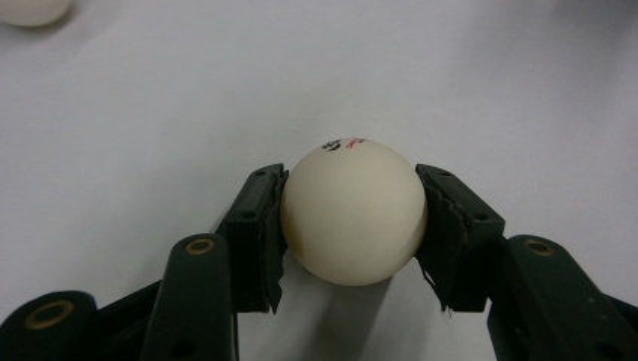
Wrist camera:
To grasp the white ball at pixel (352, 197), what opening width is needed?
3.3 centimeters
